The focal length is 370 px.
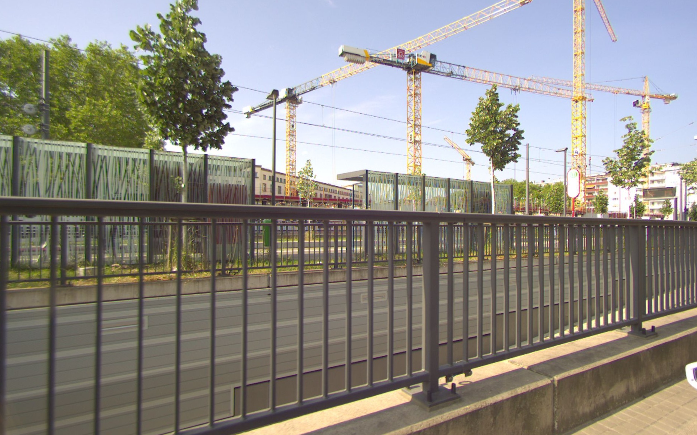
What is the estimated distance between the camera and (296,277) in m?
7.64

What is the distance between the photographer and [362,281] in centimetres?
839

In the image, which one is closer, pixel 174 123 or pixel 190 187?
pixel 174 123

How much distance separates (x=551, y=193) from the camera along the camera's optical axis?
41.3 m

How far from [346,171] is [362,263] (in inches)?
176

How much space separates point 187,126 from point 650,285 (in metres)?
8.73

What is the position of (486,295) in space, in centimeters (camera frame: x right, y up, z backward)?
(399, -219, -1052)

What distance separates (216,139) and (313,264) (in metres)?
3.71

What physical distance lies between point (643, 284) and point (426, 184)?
964 cm

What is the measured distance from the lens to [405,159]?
6097 centimetres

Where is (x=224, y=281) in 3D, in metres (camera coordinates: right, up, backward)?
(-2.34, -1.16, -6.92)

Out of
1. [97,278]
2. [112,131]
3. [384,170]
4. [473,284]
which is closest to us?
[97,278]

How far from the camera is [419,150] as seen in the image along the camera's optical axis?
199 ft

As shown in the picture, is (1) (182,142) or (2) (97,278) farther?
(1) (182,142)

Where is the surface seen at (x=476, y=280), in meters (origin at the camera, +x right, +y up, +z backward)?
(3.64, -1.71, -10.37)

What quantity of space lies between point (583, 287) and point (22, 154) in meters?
9.77

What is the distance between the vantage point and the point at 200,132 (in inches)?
320

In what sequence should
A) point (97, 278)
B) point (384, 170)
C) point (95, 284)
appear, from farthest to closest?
point (384, 170), point (97, 278), point (95, 284)

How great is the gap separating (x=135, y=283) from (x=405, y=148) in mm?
57706

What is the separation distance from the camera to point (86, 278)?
20.1 feet

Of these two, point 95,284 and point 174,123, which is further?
point 174,123

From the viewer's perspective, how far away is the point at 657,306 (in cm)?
355

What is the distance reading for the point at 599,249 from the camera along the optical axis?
9.74 ft
